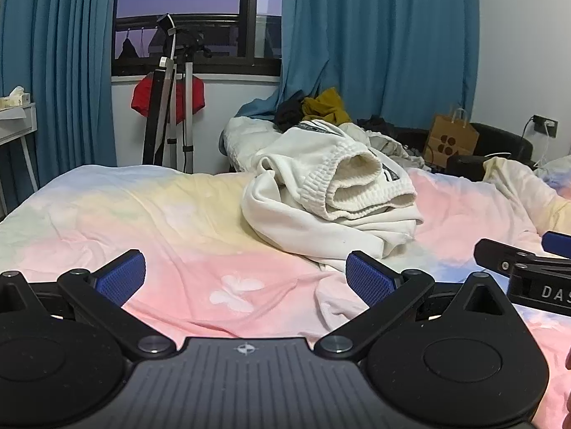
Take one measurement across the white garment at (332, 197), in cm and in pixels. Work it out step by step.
Real span ~ 18.9 cm
Opposite edges: (300, 254), (363, 145)
Span in the image = sqrt((363 - 300)**2 + (254 - 145)**2) = 126 px
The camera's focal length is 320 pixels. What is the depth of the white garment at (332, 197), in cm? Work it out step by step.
Depth = focal length * real span / span in the image = 320 * 18.9 / 126 = 48.0 cm
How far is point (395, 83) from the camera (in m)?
1.749
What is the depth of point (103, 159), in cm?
184.7
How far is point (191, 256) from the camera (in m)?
0.438
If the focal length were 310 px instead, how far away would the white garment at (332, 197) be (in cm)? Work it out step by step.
Depth = focal length * real span / span in the image = 310 * 18.9 / 126 = 46.5 cm
